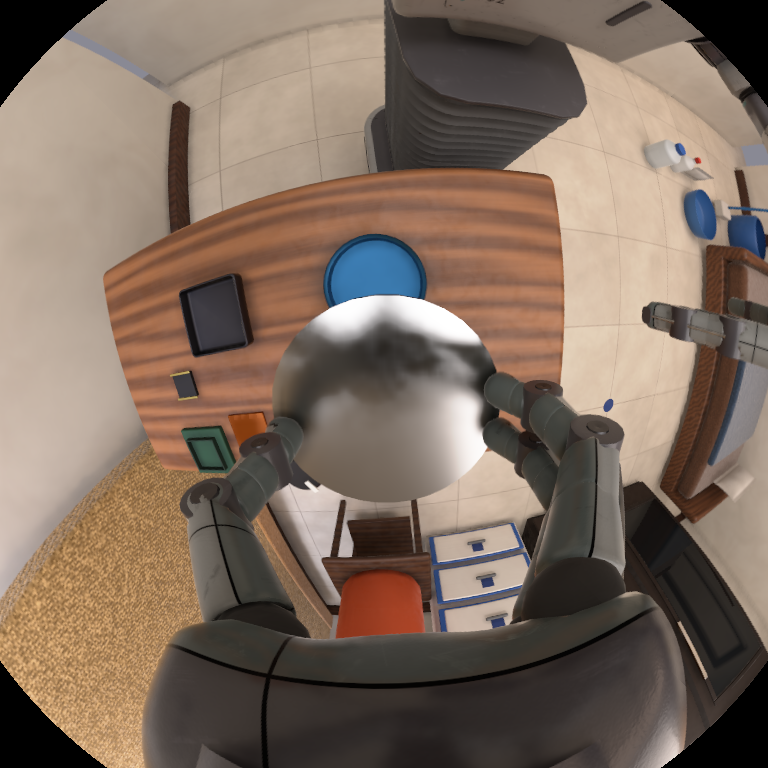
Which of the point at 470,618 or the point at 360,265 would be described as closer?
the point at 360,265

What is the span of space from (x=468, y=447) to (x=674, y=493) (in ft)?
9.569

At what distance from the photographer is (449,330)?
116 mm

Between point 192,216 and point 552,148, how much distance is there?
1.809 meters

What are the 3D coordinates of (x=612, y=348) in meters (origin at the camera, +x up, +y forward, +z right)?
(0.201, 1.245, 1.293)

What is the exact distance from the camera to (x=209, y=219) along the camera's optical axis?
387 millimetres

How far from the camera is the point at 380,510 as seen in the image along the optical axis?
1.635m

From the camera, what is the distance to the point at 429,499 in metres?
1.600

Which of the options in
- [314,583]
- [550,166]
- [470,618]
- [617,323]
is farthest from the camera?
[314,583]

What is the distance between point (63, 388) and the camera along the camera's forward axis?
1.497 feet

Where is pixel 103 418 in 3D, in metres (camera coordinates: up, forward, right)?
(-0.114, 0.615, -0.930)

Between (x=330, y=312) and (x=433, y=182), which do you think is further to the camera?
(x=433, y=182)

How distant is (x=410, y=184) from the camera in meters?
0.375

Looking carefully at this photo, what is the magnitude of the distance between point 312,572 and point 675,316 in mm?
2543

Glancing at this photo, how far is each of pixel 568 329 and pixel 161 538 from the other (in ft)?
6.233

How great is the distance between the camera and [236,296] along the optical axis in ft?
1.352

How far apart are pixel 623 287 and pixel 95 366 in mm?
2376

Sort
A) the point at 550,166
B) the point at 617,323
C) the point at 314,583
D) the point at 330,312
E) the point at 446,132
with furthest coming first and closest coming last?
the point at 314,583 → the point at 617,323 → the point at 550,166 → the point at 446,132 → the point at 330,312

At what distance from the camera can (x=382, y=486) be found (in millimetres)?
146

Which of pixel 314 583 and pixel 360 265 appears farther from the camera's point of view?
pixel 314 583

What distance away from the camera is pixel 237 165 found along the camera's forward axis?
3.086 feet

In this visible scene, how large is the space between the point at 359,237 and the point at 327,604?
3.024 meters

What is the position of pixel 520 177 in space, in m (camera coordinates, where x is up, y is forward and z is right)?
(0.353, 0.359, 0.233)
